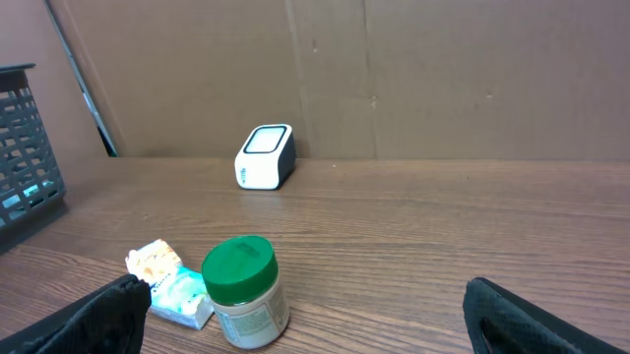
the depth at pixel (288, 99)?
26.3 inches

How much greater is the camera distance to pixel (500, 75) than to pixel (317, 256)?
4.0 inches

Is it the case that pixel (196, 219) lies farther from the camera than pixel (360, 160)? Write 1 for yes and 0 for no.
0

